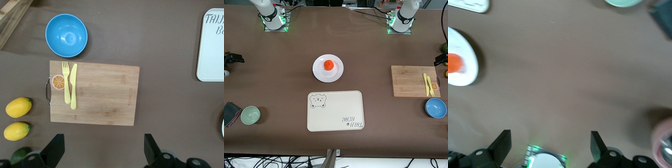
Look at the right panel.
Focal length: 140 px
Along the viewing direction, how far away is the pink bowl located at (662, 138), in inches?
Around 16.4 inches.

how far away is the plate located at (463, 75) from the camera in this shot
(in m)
Around 0.534 metres.

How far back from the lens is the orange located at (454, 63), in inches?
Around 19.1 inches.

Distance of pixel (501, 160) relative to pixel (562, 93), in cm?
Around 38.4 centimetres.

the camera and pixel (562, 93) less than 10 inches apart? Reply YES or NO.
NO.

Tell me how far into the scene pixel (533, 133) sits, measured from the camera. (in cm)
Around 61.4 centimetres.

